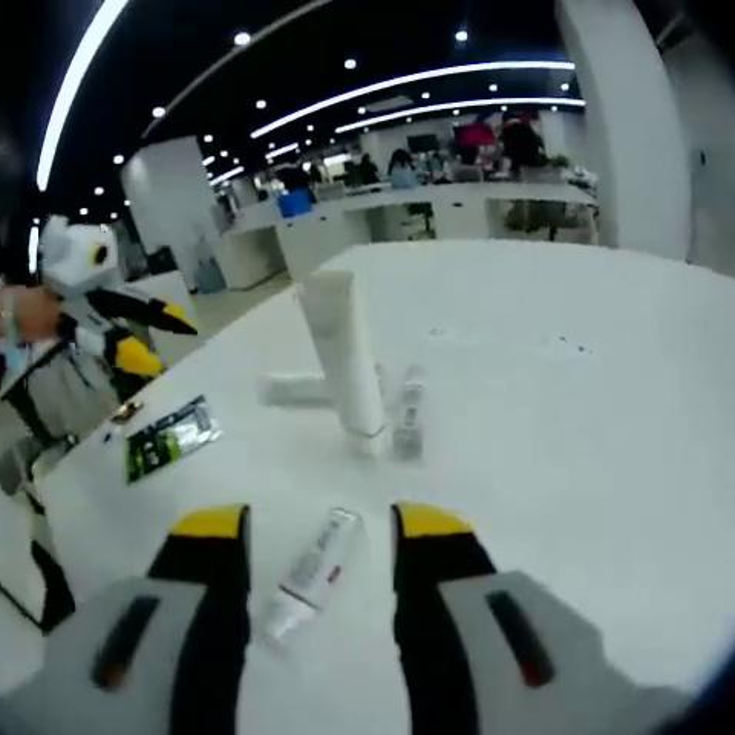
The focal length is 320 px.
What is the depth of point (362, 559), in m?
0.22
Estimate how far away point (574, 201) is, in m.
1.39
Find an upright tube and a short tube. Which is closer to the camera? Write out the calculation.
Upright tube: at (343, 360), depth ≈ 25.1 cm
Short tube: at (314, 574), depth ≈ 19.0 cm
Compare the depths: 19.0 < 25.1
Answer: short tube
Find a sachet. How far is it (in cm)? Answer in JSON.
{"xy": [170, 434], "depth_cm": 42.6}
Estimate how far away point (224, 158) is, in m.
4.50
